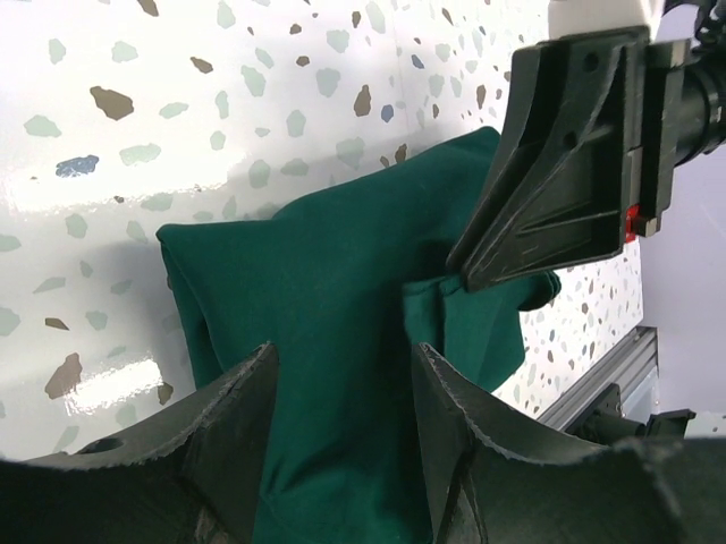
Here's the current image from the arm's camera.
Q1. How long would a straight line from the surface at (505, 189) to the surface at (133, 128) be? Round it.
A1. Somewhere around 0.20 metres.

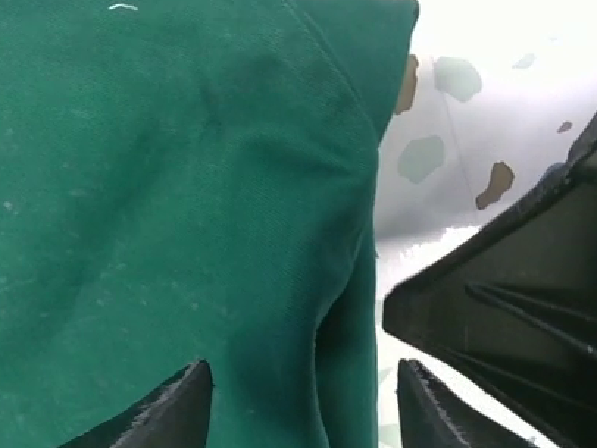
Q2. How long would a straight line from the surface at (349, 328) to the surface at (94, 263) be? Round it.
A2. Somewhere around 0.08 metres.

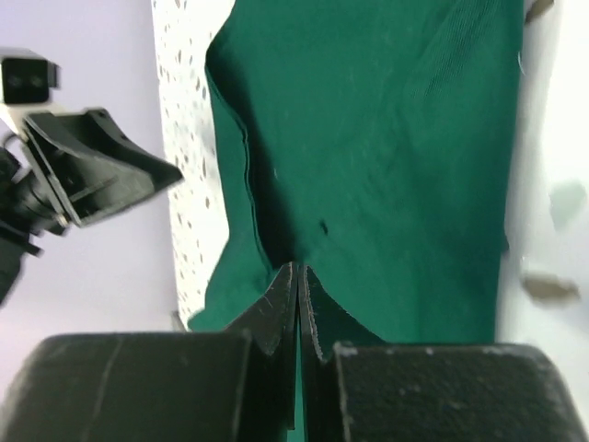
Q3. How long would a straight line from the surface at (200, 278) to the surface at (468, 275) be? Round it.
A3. Somewhere around 0.48 metres.

